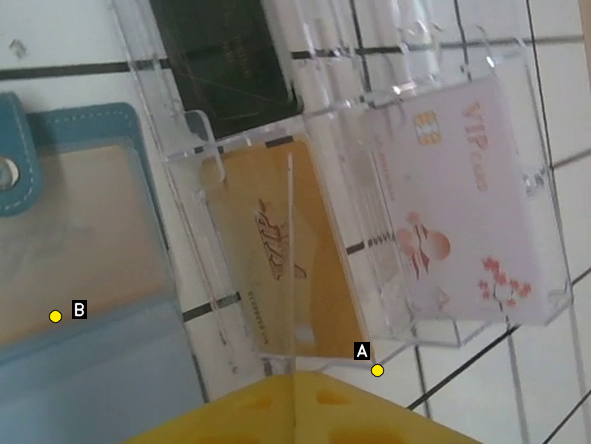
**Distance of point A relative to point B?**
17.3 cm.

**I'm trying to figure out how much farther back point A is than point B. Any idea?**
11.2 cm.

